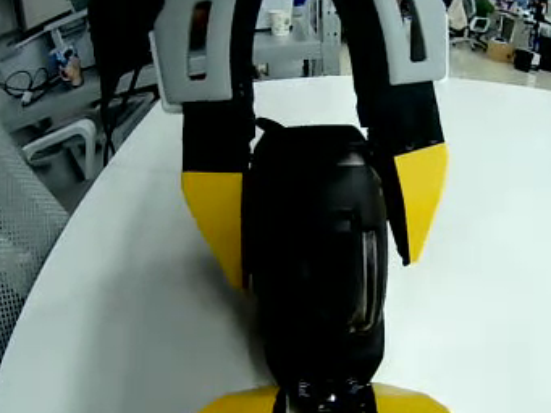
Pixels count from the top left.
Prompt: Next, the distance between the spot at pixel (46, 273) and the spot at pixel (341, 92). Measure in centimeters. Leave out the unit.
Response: 35.6

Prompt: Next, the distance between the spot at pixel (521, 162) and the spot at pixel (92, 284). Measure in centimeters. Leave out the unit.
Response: 34.2

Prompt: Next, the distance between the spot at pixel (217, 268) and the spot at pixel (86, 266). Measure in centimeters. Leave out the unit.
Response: 9.1

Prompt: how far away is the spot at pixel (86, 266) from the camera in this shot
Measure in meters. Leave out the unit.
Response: 0.194

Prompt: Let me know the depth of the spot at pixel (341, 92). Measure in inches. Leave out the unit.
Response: 15.4

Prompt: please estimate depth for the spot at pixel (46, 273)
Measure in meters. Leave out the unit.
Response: 0.192

